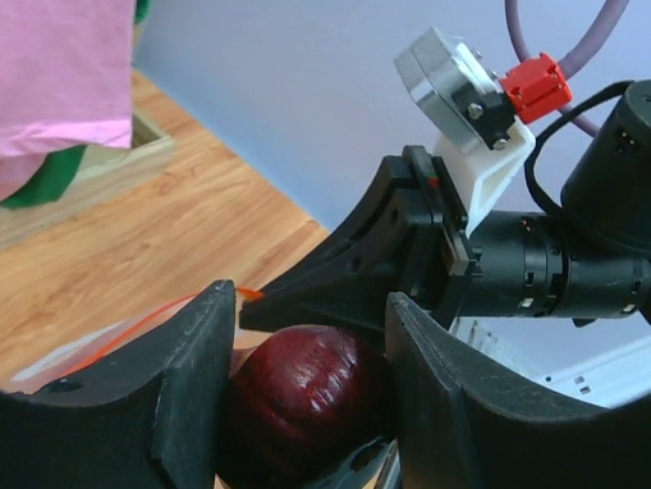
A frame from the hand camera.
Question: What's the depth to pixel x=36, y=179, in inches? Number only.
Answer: 17.2

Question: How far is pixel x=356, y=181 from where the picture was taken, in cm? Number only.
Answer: 80.0

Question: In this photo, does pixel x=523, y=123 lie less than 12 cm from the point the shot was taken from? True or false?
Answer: false

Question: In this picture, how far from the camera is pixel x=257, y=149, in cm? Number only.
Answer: 85.0

